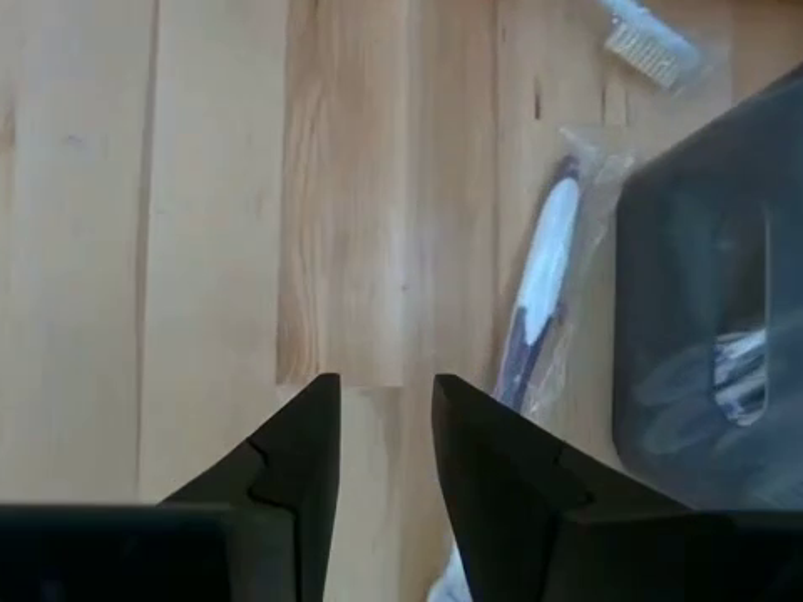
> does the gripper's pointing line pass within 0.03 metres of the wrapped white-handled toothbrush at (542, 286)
No
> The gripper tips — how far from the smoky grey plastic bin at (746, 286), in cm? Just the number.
11.0
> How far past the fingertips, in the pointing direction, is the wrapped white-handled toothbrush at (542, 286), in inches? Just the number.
3.3
